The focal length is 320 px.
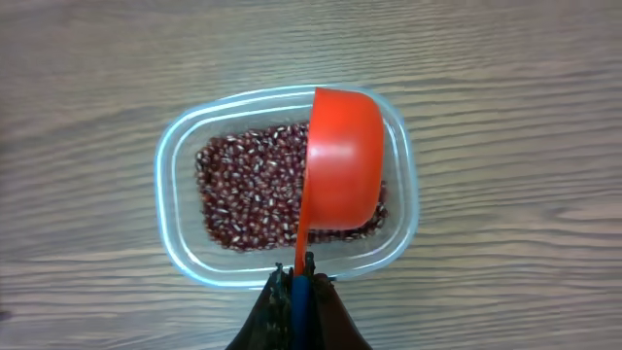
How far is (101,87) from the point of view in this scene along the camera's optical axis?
0.268 metres

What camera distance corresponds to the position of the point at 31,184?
266 millimetres

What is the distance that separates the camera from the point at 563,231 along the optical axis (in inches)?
10.31

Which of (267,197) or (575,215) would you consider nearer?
(267,197)

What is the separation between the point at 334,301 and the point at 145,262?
24.3 cm

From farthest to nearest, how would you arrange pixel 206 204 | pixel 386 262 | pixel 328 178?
1. pixel 206 204
2. pixel 386 262
3. pixel 328 178

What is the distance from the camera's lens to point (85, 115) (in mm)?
268

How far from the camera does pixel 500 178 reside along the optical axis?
26.4 centimetres

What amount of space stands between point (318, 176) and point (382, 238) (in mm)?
119

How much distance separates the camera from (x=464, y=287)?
26.1cm

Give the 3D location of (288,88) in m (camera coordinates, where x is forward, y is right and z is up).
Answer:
(0.195, -0.013, 0.052)

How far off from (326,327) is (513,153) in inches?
10.61

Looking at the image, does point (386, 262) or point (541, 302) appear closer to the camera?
point (386, 262)

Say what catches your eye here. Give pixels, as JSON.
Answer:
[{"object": "clear tub", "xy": [174, 219]}]

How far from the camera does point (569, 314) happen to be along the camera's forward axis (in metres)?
0.260

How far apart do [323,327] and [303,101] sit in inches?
6.19

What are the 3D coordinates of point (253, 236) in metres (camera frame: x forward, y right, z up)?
(0.234, -0.041, -0.047)

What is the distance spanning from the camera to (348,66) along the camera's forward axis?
0.267 meters
